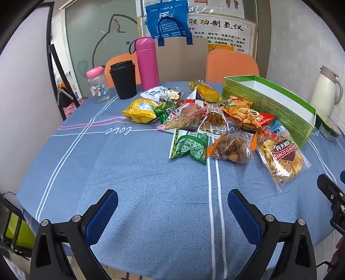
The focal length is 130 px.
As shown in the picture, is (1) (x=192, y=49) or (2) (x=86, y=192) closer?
(2) (x=86, y=192)

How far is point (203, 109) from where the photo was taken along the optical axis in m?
0.229

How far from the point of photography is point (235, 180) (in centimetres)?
16.9

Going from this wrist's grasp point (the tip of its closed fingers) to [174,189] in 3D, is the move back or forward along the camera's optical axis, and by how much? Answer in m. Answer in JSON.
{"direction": "forward", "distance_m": 0.038}

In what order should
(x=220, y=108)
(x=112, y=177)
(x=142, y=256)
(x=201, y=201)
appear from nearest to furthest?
1. (x=142, y=256)
2. (x=201, y=201)
3. (x=112, y=177)
4. (x=220, y=108)

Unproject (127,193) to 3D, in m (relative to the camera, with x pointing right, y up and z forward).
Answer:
(-0.061, -0.057, 0.165)

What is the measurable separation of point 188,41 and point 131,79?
0.546 metres

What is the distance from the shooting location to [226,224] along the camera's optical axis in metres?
0.129

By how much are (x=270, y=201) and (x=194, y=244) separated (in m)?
0.120

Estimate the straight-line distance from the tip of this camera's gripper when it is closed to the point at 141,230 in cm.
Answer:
6.6

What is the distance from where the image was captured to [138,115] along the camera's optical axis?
0.249 m

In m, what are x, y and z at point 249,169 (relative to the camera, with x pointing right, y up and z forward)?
(0.118, -0.027, 0.180)

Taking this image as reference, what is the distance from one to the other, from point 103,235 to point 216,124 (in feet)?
0.872

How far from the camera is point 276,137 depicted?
0.179 metres

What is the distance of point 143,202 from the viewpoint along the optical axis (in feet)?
0.509

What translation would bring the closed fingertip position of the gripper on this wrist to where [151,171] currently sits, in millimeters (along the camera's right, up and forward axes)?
(-30, 5, 58)

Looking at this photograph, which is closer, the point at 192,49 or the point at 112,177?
the point at 112,177

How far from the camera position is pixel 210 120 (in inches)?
9.89

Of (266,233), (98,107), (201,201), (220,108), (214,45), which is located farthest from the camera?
(214,45)

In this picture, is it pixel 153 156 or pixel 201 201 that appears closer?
pixel 201 201

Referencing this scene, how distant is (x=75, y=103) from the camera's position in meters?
0.501

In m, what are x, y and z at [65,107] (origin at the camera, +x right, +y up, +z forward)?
(-1.349, 0.555, 1.187)

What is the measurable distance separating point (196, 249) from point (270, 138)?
0.208 meters

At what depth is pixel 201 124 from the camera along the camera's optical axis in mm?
248

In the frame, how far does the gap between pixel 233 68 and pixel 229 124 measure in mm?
586

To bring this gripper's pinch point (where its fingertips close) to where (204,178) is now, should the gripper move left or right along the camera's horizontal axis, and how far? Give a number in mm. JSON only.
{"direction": "right", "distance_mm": 44}

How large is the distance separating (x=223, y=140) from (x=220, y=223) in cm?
11.6
